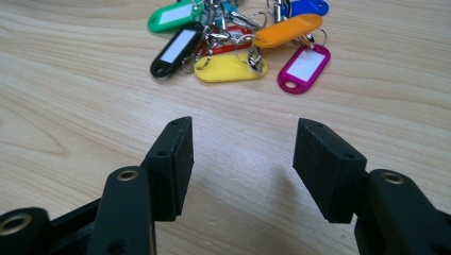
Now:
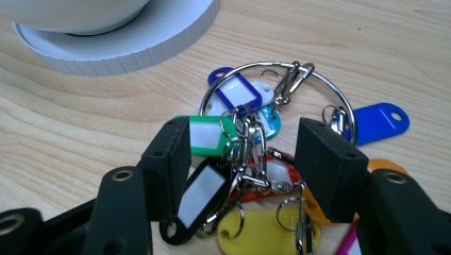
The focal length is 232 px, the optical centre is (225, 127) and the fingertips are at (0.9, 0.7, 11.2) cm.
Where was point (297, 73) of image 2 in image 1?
out of view
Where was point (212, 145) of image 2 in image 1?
[186, 14]
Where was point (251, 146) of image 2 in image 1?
[215, 9]
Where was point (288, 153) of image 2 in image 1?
[243, 14]
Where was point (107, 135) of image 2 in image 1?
[103, 28]
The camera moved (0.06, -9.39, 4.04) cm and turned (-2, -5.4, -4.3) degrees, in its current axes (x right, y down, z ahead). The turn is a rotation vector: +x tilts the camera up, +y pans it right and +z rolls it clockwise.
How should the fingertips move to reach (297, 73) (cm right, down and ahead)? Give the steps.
Same point in image 1: out of view, so can't triangulate
Depth by eye ≈ 15.0 cm
Right of the camera = (x − centre x) × depth ÷ focal length = (297 − 225) × 15.0 ÷ 232 = 4.7 cm
Down from the camera = (y − centre y) × depth ÷ focal length = (73 − 127) × 15.0 ÷ 232 = -3.5 cm
From the fingertips = (right, down, depth) − fingertips = (4.7, -3.5, 15.0) − (0.9, 0.7, 11.2) = (3.8, -4.2, 3.8) cm
Between the fingers? no
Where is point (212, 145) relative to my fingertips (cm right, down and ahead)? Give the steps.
Same point in image 1: (186, 14)
Lens distortion: small
Without the rotation = (186, 14) rotated by (2, 5.4, 4.3) degrees = (217, 3)
Disparity in y = 3 − 145 = -142 px
Pixels from centre = 3 − 127 = -124 px
Depth = (focal length × move down − pixels from centre × move ahead) ÷ disparity = (232 × (-9.39) − (-124) × 4.04) ÷ (-142) = (-2178.48 − (-500.96)) ÷ (-142) = -1677.52 ÷ (-142) = 11.8 cm
Right of the camera = (x − centre x) × depth ÷ focal length = (212 − 225) × 11.8 ÷ 232 = -0.7 cm
Down from the camera = (y − centre y) × depth ÷ focal length = (145 − 127) × 11.8 ÷ 232 = 0.9 cm
From the fingertips = (right, down, depth) − fingertips = (-0.7, 0.9, 11.8) − (0.9, 0.7, 11.2) = (-1.6, 0.2, 0.6) cm
Between the fingers? yes
